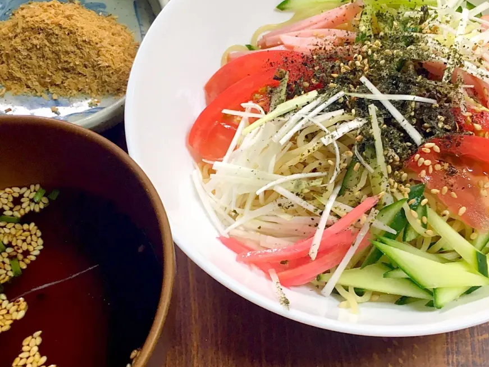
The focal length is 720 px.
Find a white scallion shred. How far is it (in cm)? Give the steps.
Pixel: (380, 153)
Edge pixels: (371, 104), (388, 204)
Size in the image = √((388 - 371)² + (204 - 104)²) = 101 px
Actual size ≈ 4.6 cm
Depth = focal length · actual size / size in the image = 720 · 4.6 / 101 = 32.8 cm
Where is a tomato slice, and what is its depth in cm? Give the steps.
Pixel: (259, 66)
Edge pixels: (206, 83), (310, 57)
Size in the image = √((310 - 206)² + (83 - 57)²) = 107 px
Actual size ≈ 5.5 cm
Depth = focal length · actual size / size in the image = 720 · 5.5 / 107 = 37.0 cm
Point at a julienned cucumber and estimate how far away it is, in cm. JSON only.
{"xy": [432, 270], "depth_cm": 32.0}
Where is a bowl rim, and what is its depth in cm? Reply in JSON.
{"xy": [251, 292], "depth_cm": 31.5}
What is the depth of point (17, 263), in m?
0.319
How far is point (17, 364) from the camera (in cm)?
29.9
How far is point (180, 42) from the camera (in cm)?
37.0
